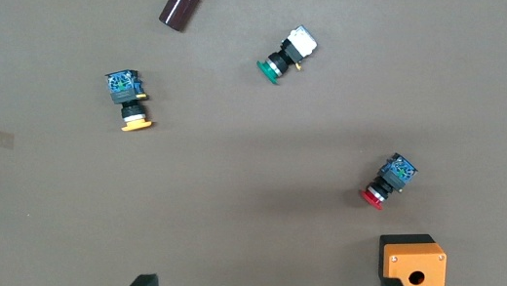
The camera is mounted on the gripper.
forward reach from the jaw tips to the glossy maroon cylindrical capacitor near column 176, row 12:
33.6 cm
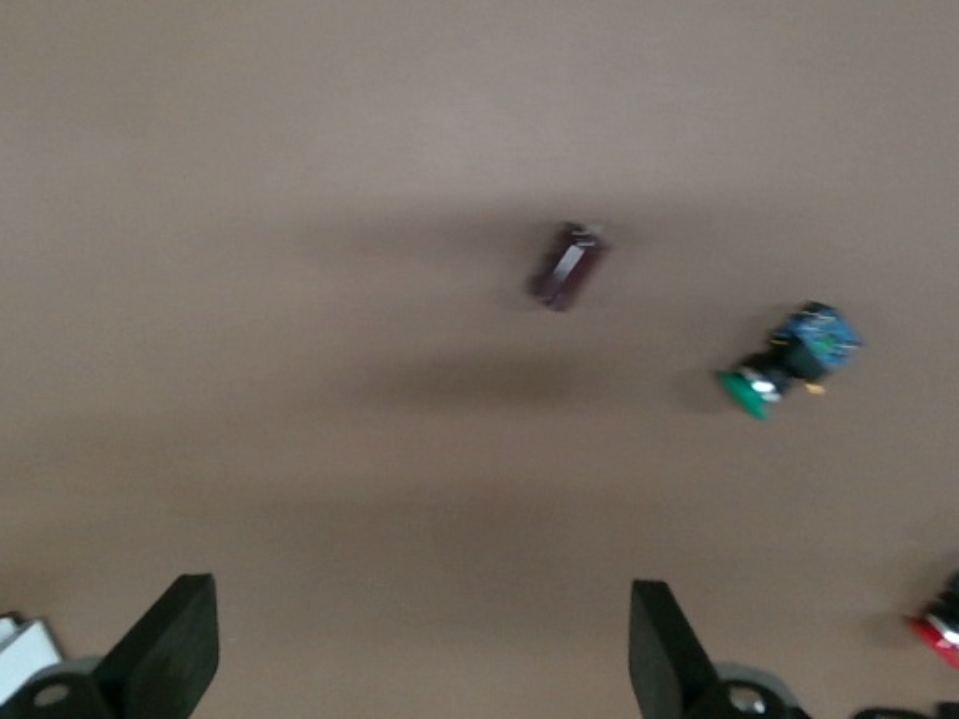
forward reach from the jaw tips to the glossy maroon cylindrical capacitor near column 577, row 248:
27.0 cm
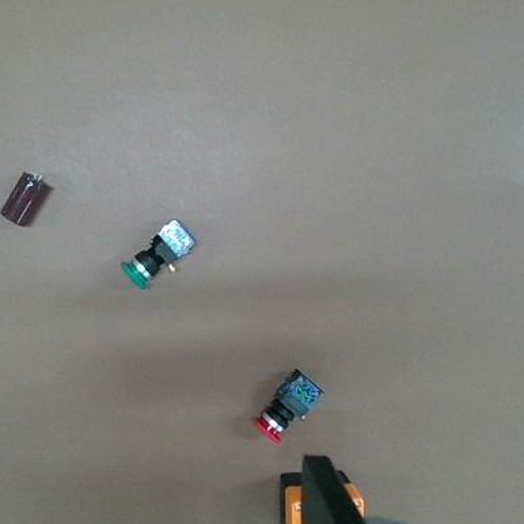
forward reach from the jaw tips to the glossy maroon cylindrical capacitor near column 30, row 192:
39.3 cm
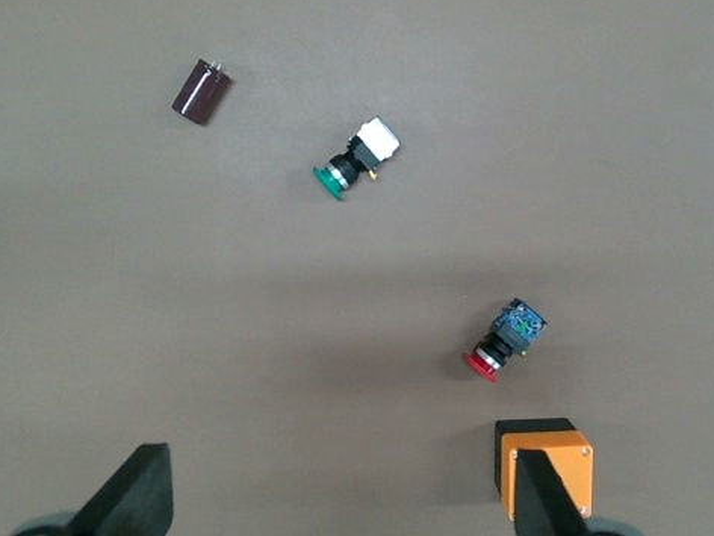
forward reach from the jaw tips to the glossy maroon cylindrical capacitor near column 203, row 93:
37.2 cm
